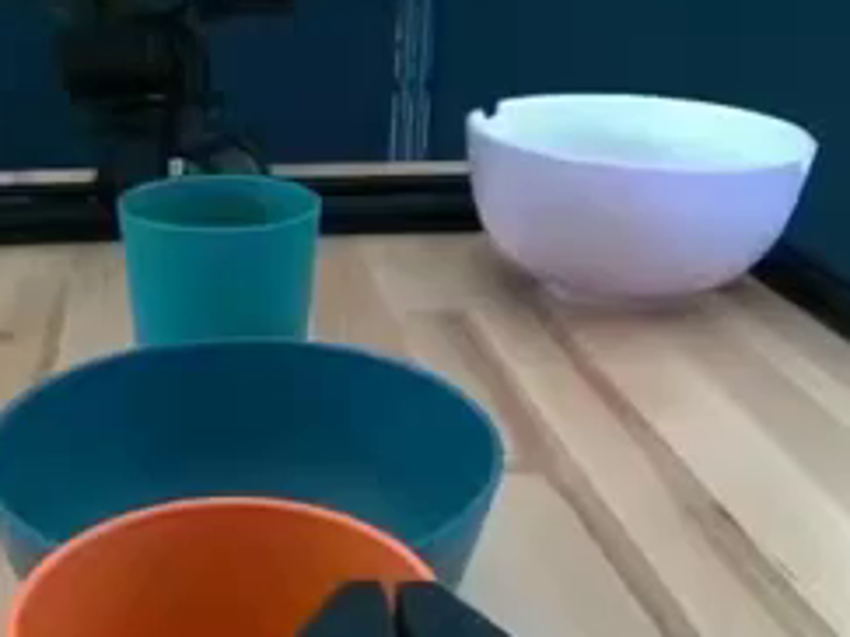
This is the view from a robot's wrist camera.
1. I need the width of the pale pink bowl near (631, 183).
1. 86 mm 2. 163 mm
2.
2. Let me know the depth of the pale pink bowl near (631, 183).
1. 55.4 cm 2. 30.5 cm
1.
